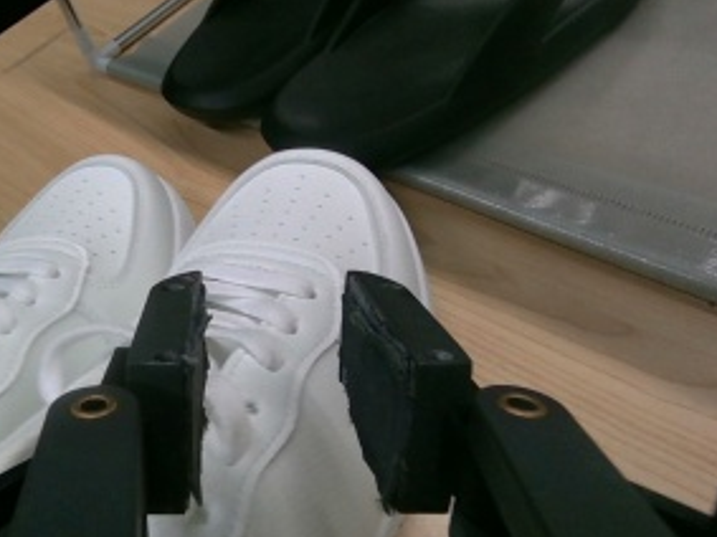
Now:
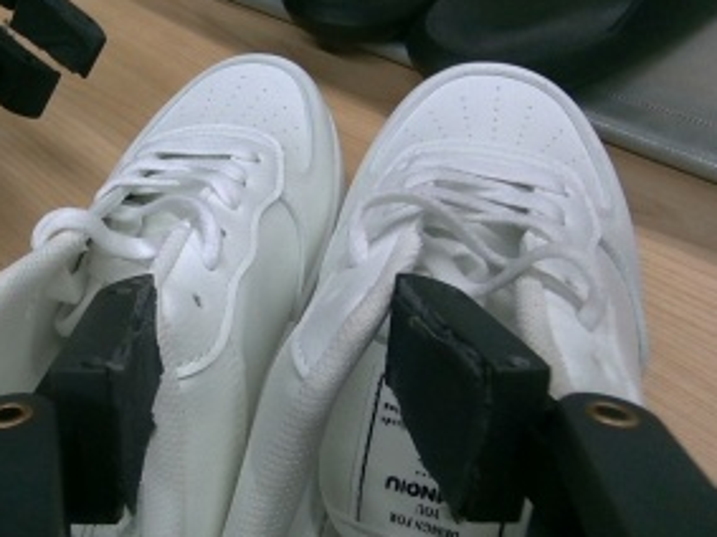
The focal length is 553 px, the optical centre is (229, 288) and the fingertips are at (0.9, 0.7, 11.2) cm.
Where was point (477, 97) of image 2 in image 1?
[281, 188]
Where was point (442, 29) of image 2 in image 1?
[288, 108]
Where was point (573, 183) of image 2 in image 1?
[330, 281]
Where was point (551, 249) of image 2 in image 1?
[254, 368]
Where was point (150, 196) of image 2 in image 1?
out of view
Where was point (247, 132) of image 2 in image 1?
[62, 244]
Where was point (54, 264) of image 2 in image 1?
out of view
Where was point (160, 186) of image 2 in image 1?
out of view
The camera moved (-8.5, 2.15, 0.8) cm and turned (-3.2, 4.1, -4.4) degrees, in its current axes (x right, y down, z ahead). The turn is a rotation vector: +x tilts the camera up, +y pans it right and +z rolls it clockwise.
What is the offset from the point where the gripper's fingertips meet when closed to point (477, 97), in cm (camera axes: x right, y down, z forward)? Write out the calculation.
In image 1: (281, 188)
Lens distortion: small
Corrected for the turn = (281, 188) rotated by (3.2, -4.1, 4.4) degrees = (250, 159)
Disparity in x = 250 − 477 = -227 px
Pixels from centre = 250 − 229 = 21 px
Depth = (focal length × move right − pixels from centre × move ahead) ÷ disparity = (553 × (-8.5) − 21 × 0.8) ÷ (-227) = (-4700.5 − 16.8) ÷ (-227) = -4717.3 ÷ (-227) = 20.8 cm
Right of the camera = (x − centre x) × depth ÷ focal length = (477 − 229) × 20.8 ÷ 553 = 9.3 cm
Down from the camera = (y − centre y) × depth ÷ focal length = (97 − 288) × 20.8 ÷ 553 = -7.2 cm
From the fingertips = (right, down, depth) − fingertips = (9.3, -7.2, 20.8) − (0.9, 0.7, 11.2) = (8.4, -7.9, 9.6) cm
Between the fingers? no
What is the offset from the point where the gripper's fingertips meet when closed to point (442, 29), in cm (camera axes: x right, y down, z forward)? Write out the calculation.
In image 1: (288, 108)
Lens distortion: small
Corrected for the turn = (288, 108) rotated by (3.2, -4.1, 4.4) degrees = (264, 78)
Disparity in x = 264 − 442 = -178 px
Pixels from centre = 264 − 229 = 35 px
Depth = (focal length × move right − pixels from centre × move ahead) ÷ disparity = (553 × (-8.5) − 35 × 0.8) ÷ (-178) = (-4700.5 − 28) ÷ (-178) = -4728.5 ÷ (-178) = 26.6 cm
Right of the camera ≈ 10.3 cm
Down from the camera ≈ -12.6 cm
From the fingertips = (right, down, depth) − fingertips = (10.3, -12.6, 26.6) − (0.9, 0.7, 11.2) = (9.4, -13.3, 15.4) cm
Between the fingers? no
